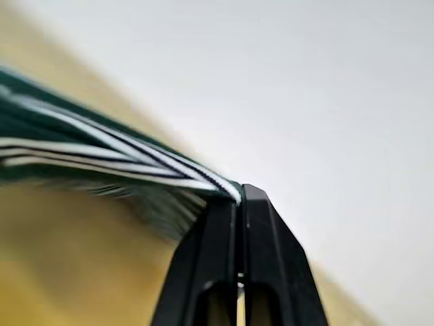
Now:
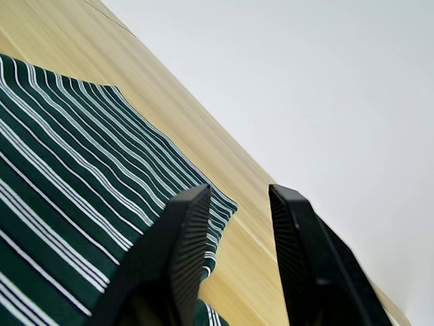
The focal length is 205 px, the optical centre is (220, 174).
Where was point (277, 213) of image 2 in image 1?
on the gripper
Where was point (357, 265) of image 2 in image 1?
on the gripper
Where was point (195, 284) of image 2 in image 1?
on the gripper
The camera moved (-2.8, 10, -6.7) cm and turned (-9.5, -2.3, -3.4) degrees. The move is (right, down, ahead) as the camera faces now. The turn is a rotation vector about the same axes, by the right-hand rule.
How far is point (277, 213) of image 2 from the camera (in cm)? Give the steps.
Same point in image 1: it moves with the camera, so can't triangulate
Depth ≈ 7.9 cm
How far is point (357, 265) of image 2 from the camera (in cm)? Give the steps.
Same point in image 1: it moves with the camera, so can't triangulate
Depth ≈ 5.8 cm
